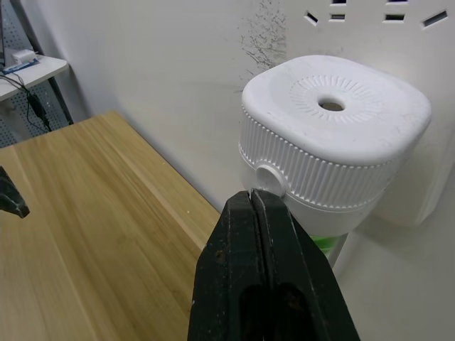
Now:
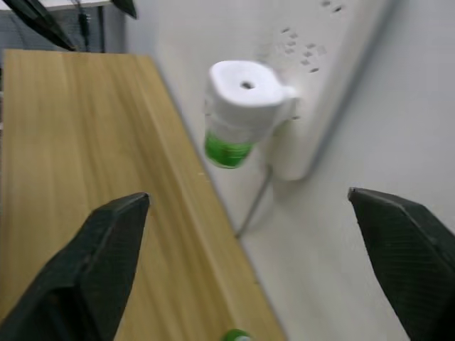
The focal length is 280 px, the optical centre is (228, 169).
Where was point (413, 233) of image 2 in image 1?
on the gripper
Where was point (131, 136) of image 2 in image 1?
[124, 213]
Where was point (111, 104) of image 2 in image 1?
[88, 182]
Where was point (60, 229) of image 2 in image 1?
out of view
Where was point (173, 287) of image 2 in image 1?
out of view
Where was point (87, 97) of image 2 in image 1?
[57, 187]
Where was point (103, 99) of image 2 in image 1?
[77, 181]
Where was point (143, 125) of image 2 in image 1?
[134, 193]
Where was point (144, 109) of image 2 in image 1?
[128, 173]
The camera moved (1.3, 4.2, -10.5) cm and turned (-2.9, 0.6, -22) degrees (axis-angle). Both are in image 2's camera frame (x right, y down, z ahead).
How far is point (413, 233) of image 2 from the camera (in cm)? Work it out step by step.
Match in image 1: it moves with the camera, so can't triangulate
Depth ≈ 6.9 cm
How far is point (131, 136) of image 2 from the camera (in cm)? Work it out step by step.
Match in image 1: (124, 213)
Lens distortion: small
Corrected for the turn = (124, 213) rotated by (2.9, -0.6, 22) degrees = (115, 156)
Disparity in y = 156 - 136 = 20 px
Pixels from centre = 156 - 169 = -13 px
Depth = (focal length · move down - pixels from centre · move ahead) / disparity = (280 · 4.2 - (-13) · (-10.5)) / 20 = (1176 - 136.5) / 20 = 1039.5 / 20 = 52.0 cm
